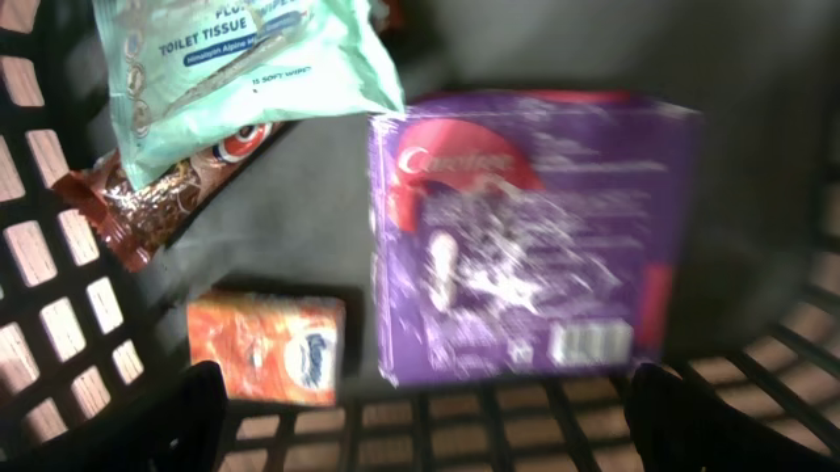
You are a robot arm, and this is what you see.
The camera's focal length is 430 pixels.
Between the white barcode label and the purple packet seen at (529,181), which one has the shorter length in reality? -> The white barcode label.
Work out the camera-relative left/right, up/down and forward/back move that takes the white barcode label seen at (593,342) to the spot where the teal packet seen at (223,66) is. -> Left by 5.6 in, then up by 4.1 in, then back by 1.2 in.
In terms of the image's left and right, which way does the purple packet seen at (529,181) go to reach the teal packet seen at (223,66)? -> Left.
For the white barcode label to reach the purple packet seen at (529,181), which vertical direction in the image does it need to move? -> Up.
